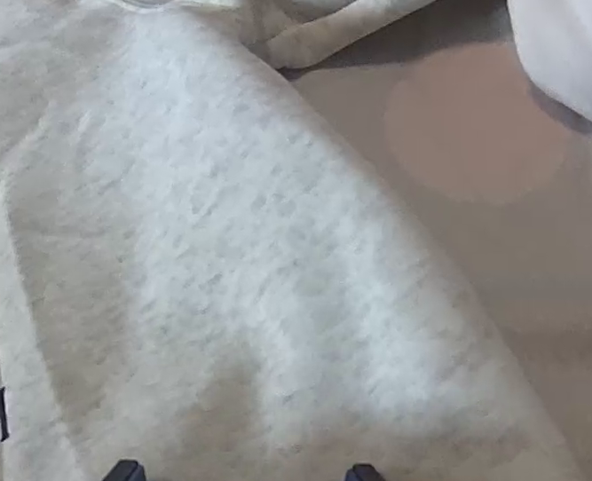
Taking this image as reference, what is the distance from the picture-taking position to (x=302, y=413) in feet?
0.479

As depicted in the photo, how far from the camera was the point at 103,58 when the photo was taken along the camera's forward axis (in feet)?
0.868

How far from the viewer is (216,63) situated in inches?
8.49

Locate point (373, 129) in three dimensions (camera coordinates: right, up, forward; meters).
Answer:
(0.027, 0.039, 0.230)

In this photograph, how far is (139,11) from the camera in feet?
0.904

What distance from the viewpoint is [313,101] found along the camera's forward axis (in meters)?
0.243

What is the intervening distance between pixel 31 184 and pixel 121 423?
0.368ft

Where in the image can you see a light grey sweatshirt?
(170, 221)

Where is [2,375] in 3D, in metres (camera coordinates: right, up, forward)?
(-0.094, -0.042, 0.195)

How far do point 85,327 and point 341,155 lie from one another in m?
0.093

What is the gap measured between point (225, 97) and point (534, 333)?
119 mm

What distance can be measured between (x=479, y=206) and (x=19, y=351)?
0.506 ft

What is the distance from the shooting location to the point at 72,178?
23.3 centimetres

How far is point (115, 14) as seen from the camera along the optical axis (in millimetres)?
285

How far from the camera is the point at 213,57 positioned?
0.713 feet
